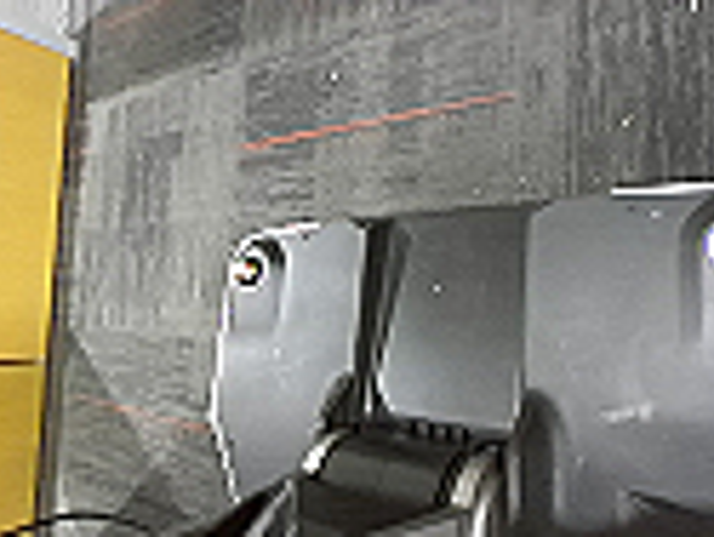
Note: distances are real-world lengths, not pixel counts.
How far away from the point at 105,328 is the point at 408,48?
1058mm

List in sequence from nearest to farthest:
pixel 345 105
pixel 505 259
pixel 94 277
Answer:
pixel 505 259
pixel 345 105
pixel 94 277

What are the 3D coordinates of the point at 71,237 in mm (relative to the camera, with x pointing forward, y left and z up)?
(1496, 845, 93)

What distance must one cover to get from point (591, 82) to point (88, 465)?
4.857 ft

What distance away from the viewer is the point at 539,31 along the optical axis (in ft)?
2.50

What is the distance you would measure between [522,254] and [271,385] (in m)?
0.35

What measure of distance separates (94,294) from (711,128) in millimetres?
1437

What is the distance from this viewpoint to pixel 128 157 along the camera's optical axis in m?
1.36

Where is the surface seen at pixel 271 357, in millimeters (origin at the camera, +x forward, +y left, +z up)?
(640, 109, -113)

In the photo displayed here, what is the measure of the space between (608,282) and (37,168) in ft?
5.23

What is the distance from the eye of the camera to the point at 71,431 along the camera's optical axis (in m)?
1.42

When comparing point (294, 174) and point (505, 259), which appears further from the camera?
point (294, 174)

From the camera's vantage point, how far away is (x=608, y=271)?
0.46 m

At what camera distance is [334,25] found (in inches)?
39.11

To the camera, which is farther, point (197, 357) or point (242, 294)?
point (197, 357)

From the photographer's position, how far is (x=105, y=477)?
4.291ft

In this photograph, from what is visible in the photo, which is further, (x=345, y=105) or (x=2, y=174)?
(x=2, y=174)

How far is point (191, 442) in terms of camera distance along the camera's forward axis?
1134mm

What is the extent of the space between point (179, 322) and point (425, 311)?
2.620 feet

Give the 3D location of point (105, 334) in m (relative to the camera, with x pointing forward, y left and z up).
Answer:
(1.358, 0.677, -0.178)

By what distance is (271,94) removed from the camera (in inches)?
42.47

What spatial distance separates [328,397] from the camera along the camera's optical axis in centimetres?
58.5

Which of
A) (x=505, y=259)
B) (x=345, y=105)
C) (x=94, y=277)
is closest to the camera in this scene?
(x=505, y=259)
